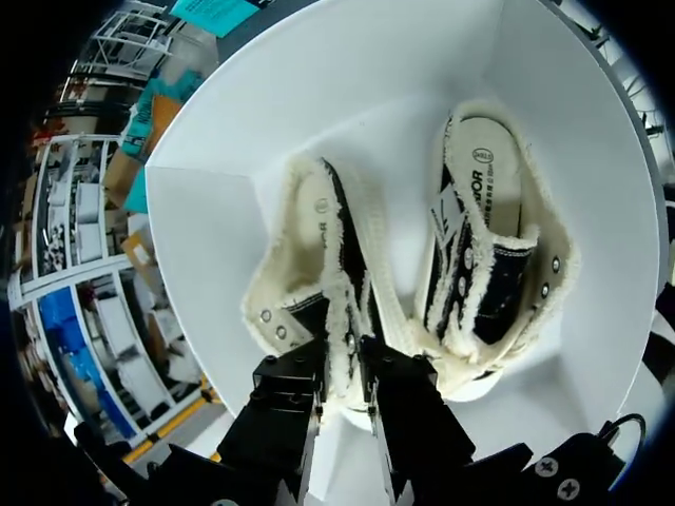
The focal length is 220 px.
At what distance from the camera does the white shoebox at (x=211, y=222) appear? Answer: Somewhere near 17.2 cm.
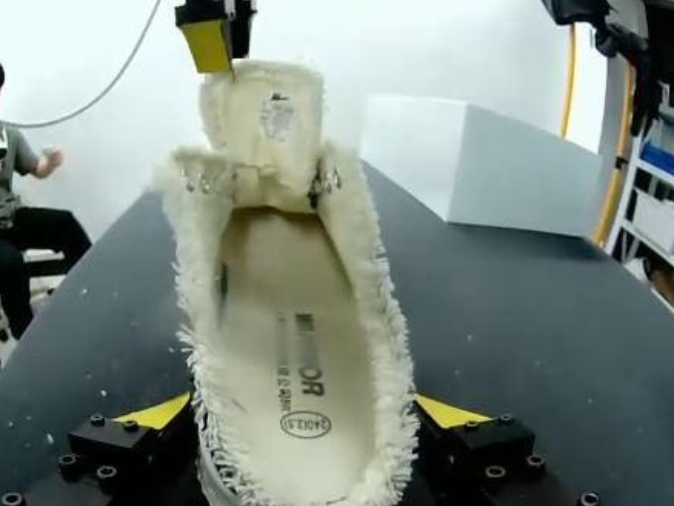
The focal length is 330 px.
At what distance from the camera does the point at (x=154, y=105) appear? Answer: Somewhere near 120.7 cm.
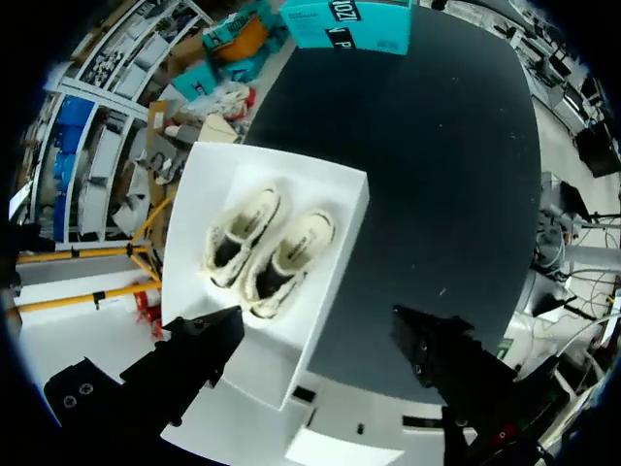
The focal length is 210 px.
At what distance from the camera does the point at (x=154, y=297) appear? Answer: Somewhere near 136.2 cm.
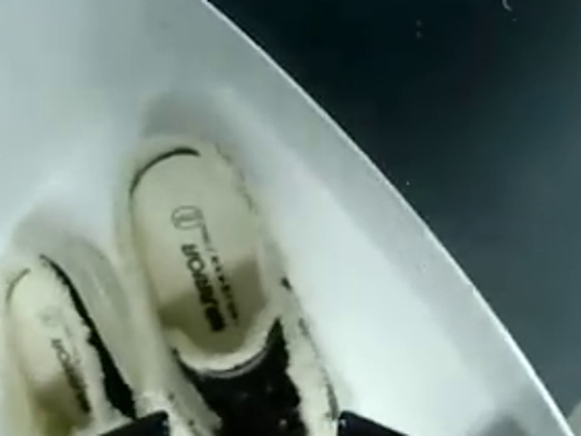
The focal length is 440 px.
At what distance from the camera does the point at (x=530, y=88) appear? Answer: Somewhere near 25.2 cm.
